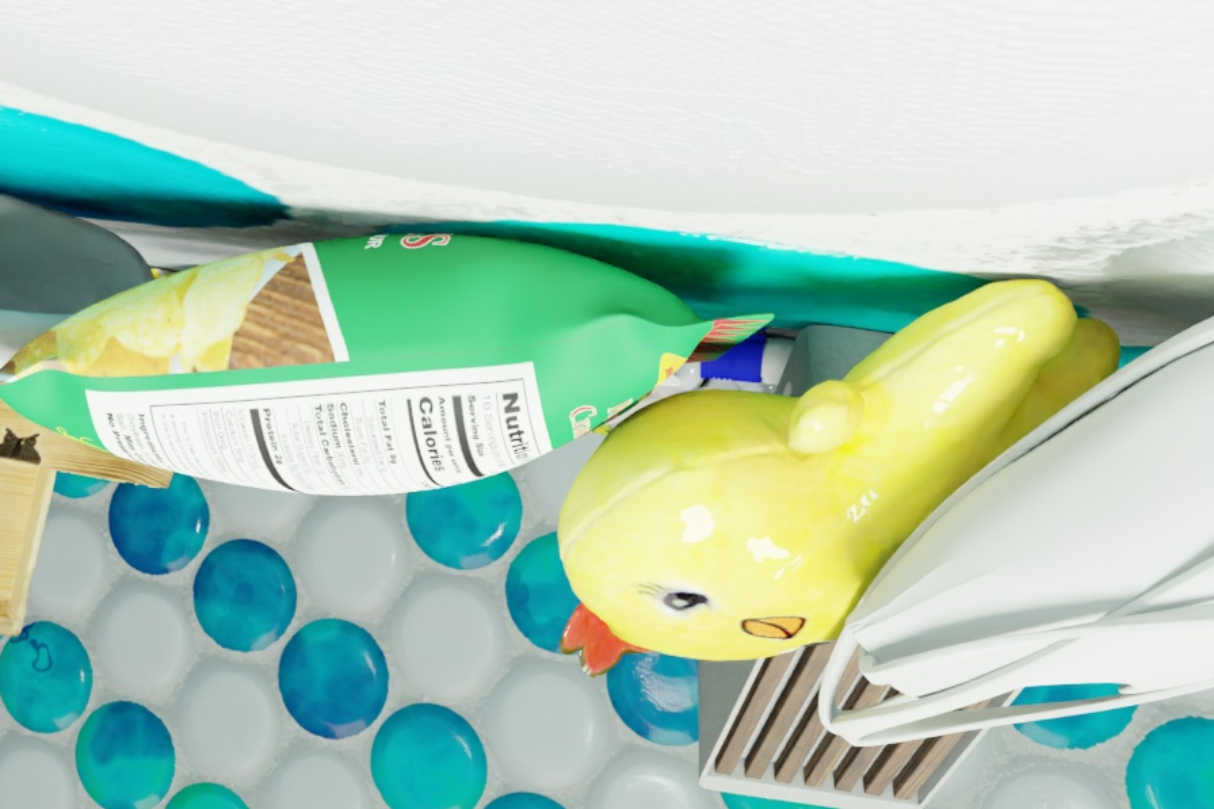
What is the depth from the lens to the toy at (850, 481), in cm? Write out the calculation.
Edges: (559, 555), (1119, 357)
Actual size parallel to the image plane ~ 19.8 cm
Apparent size = sqrt((1119 - 559)**2 + (555 - 357)**2) = 594 px
Focal length ~ 1240 px
Depth = focal length * actual size / apparent size = 1240 * 19.8 / 594 = 41.3 cm
